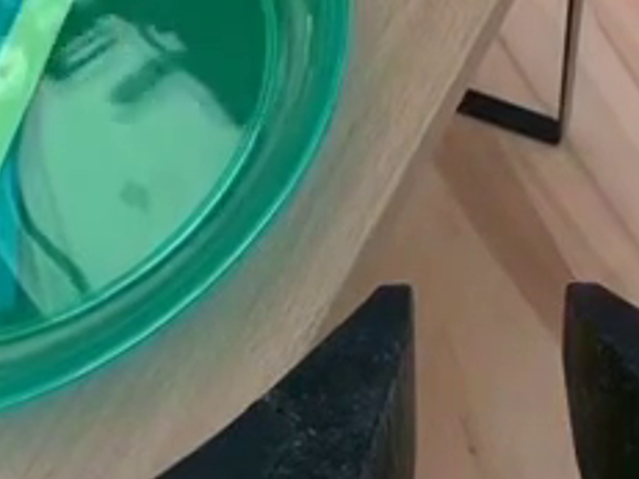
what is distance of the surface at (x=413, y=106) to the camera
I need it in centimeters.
approximately 18.2 centimeters

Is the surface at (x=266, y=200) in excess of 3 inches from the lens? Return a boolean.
true

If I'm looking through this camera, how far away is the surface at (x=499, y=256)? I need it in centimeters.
approximately 32.1 centimeters

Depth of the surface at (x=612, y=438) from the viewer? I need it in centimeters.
approximately 8.5 centimeters

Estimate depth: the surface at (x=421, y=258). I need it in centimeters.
approximately 32.6 centimeters

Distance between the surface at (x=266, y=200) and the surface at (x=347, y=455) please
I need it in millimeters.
approximately 108 millimeters

